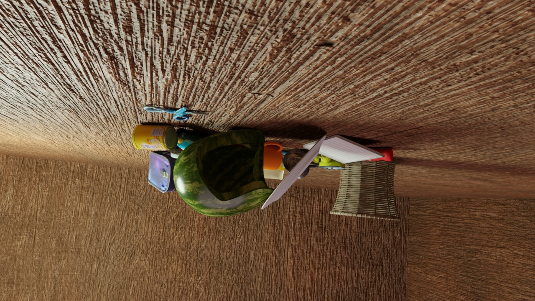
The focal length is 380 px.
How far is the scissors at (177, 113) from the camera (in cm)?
83.7
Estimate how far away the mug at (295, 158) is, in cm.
125.8
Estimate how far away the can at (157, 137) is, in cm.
101.9
